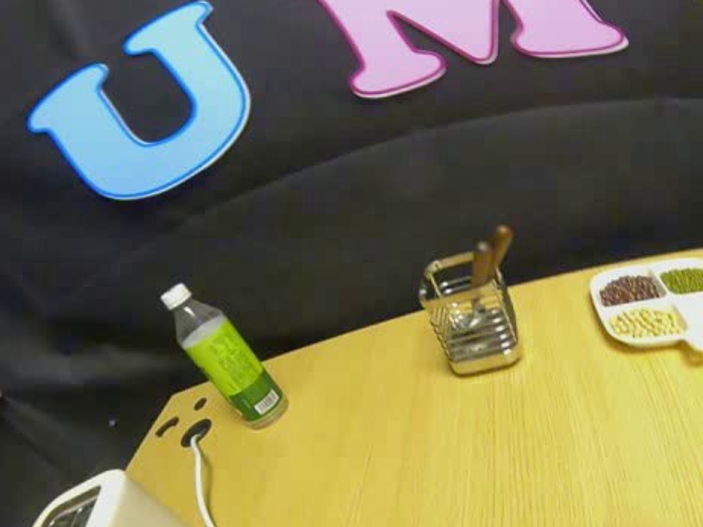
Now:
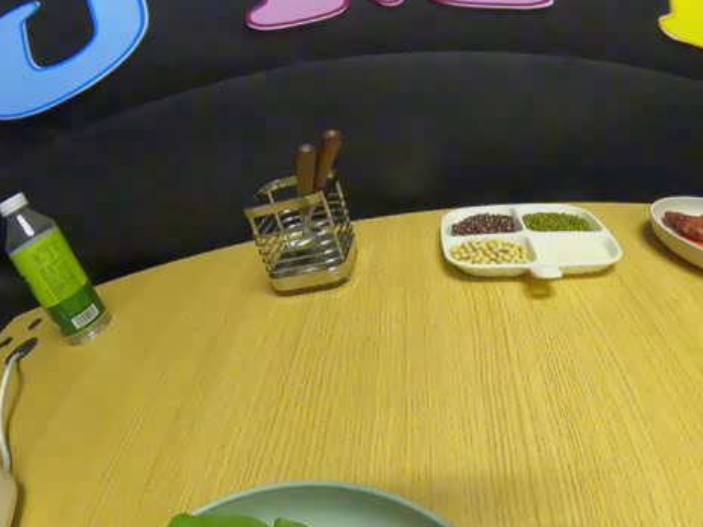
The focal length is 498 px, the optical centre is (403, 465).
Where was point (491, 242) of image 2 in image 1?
[643, 311]
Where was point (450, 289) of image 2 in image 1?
[617, 363]
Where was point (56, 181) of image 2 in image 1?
[195, 263]
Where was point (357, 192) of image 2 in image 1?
[497, 261]
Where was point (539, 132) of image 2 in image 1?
[648, 184]
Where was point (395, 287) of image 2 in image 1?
[567, 364]
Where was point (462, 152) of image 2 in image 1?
[585, 212]
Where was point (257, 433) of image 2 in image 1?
[481, 513]
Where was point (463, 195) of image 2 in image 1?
[593, 249]
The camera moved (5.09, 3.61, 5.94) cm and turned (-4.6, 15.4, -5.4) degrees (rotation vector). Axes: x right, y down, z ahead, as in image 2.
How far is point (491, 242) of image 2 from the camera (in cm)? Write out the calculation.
In image 1: (643, 311)
Lens distortion: too large to triangulate
Depth by eye ≈ 39.3 cm
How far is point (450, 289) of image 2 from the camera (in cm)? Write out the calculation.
In image 1: (617, 363)
Lens distortion: too large to triangulate
Depth by eye ≈ 38.7 cm
